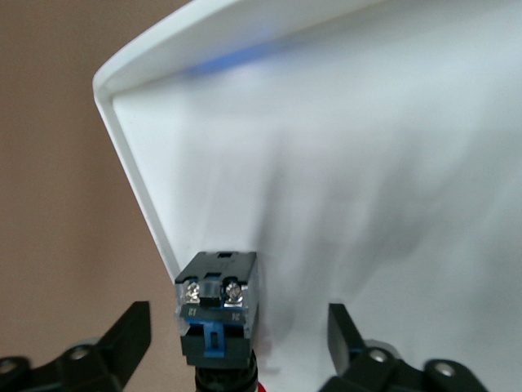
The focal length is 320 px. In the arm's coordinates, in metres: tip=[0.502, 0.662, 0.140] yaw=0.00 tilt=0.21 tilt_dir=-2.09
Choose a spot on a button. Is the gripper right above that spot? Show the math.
Button: pixel (218, 314)
Where the gripper would land: (242, 312)
Gap right in the image ≈ -0.004 m
Gap up in the image ≈ 0.020 m
Image right, in the arm's axes = (cos(yaw), sin(yaw)) = (cos(0.00), sin(0.00)) = (1.000, 0.000)
Image up, in the arm's axes = (-sin(yaw), cos(yaw)) = (0.000, 1.000)
Move = gap right · image right + gap up · image up = -0.004 · (1.000, 0.000) + 0.020 · (0.000, 1.000) = (-0.004, 0.020) m
Goal = tip + move = (0.502, 0.662) + (-0.004, 0.020) = (0.498, 0.682) m
Distance to move = √((-0.004)² + 0.020²) = 0.02040 m
Lined up (within 0.02 m)? 0.02040 ≥ 0.02, so no
